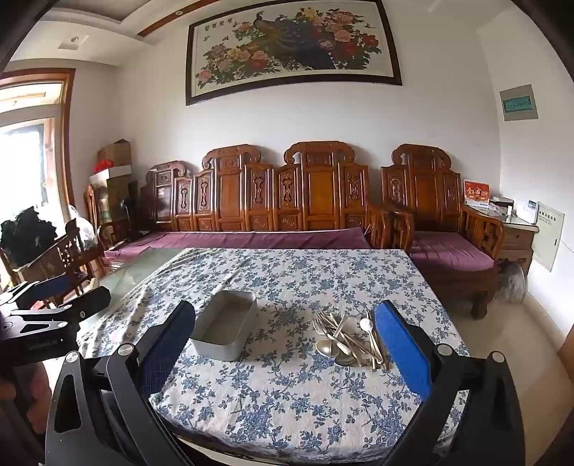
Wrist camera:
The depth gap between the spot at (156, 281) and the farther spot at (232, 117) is 2.6 feet.
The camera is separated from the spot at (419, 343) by 0.2 feet.
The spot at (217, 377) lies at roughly 1.2 feet from the camera.
